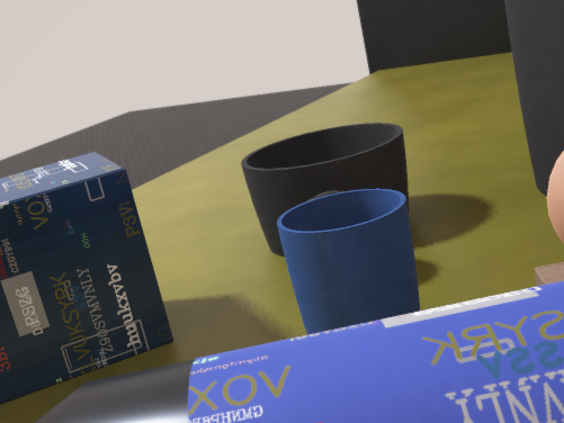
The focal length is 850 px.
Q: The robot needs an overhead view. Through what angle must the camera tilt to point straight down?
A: About 75°
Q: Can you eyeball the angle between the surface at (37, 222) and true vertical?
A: About 0°
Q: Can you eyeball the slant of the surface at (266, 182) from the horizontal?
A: About 88°
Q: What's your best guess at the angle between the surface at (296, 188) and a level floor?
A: About 87°
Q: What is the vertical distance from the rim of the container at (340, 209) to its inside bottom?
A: About 4 centimetres
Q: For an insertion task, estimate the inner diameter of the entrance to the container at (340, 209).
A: About 4 centimetres
